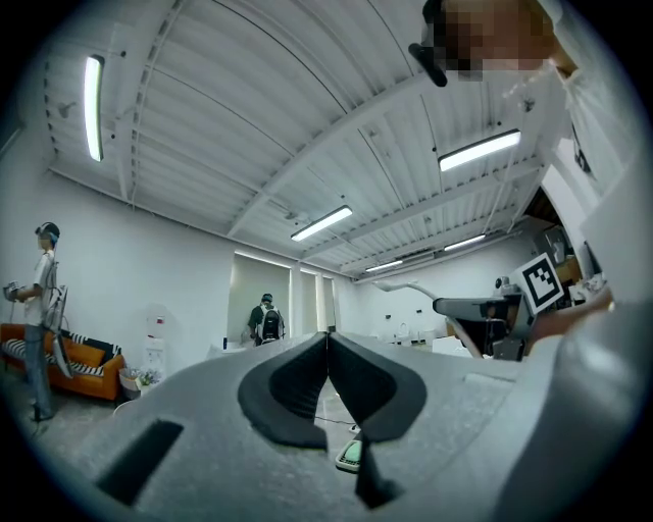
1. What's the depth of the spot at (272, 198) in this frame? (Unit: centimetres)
212 cm
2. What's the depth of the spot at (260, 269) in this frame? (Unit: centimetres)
332 cm
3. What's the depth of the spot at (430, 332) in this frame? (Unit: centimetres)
390 cm
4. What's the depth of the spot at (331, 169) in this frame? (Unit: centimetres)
180 cm
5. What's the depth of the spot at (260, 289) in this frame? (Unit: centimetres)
318 cm
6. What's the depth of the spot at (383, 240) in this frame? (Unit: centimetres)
372 cm
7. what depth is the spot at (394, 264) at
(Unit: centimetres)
461 cm
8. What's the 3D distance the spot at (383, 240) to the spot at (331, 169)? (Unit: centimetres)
244 cm
